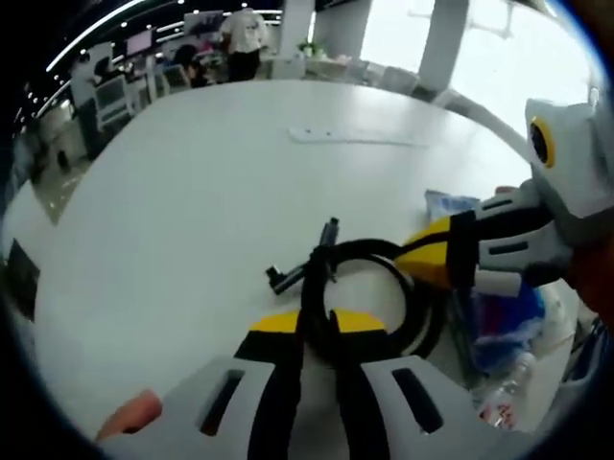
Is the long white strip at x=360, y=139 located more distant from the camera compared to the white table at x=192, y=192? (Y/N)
Y

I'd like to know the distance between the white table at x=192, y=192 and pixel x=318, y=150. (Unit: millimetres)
176 millimetres

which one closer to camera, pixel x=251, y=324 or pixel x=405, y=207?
pixel x=251, y=324

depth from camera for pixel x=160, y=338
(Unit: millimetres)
96 millimetres

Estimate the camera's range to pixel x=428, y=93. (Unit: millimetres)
1765 millimetres

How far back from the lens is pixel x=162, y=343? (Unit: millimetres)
94 millimetres

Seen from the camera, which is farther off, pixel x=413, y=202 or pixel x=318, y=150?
pixel x=318, y=150

